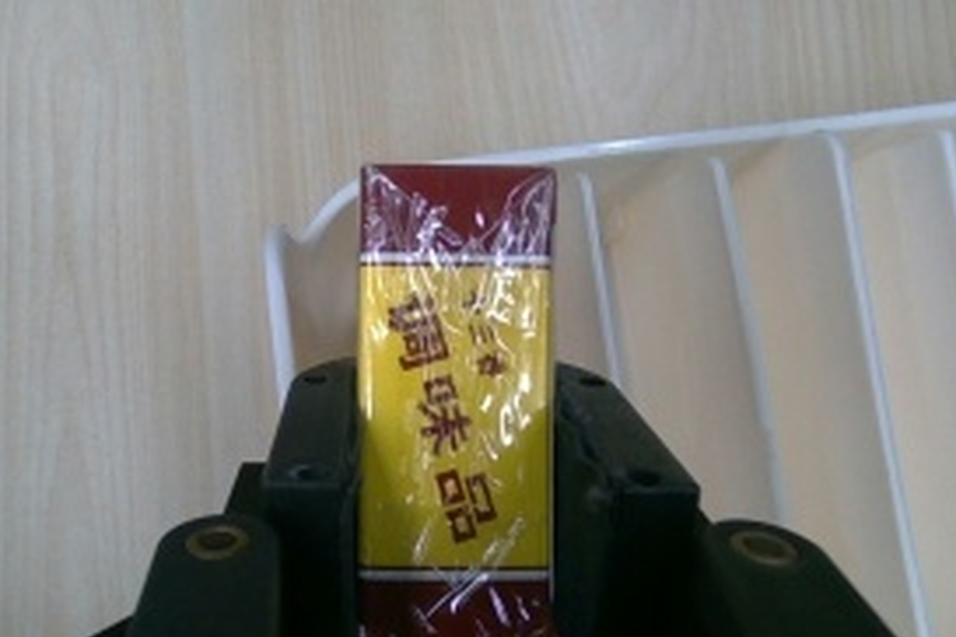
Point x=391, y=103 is 0.0 cm above the table.
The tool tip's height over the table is 10.4 cm.
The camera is 21.6 cm above the table.
